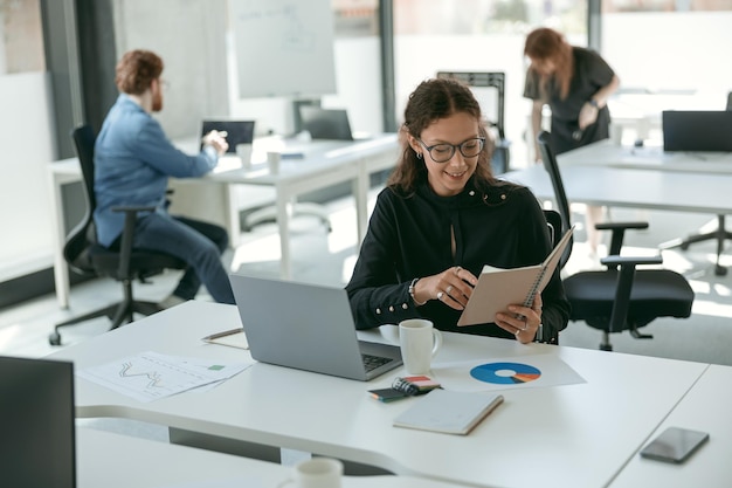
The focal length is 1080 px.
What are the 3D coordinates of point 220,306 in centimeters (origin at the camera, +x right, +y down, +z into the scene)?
(-41, 17, 300)

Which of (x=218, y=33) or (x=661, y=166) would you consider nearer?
(x=661, y=166)

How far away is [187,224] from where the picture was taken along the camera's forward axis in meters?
5.26

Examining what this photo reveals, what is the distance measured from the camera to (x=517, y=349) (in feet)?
8.27

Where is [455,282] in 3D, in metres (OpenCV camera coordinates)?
(0.21, 0.09, 2.51)

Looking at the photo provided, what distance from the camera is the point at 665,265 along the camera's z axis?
5.97 metres

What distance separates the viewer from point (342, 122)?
629cm

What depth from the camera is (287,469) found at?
6.20 feet

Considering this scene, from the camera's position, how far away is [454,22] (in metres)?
8.66

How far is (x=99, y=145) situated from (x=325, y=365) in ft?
9.39

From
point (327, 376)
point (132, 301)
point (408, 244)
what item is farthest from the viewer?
point (132, 301)

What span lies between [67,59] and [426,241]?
3.74 meters

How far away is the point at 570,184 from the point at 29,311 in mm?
2849

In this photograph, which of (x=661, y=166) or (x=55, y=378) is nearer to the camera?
(x=55, y=378)

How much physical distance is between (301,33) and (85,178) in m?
2.24

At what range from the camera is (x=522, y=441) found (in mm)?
1981

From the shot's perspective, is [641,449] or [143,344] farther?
[143,344]

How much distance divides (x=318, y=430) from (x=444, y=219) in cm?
93

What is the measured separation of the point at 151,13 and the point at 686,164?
3.17 metres

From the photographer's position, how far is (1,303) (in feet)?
18.5

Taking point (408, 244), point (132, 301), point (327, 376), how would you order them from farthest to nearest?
1. point (132, 301)
2. point (408, 244)
3. point (327, 376)

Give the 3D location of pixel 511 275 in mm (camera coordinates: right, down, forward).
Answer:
(318, 69, 2348)

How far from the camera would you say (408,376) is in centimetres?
236
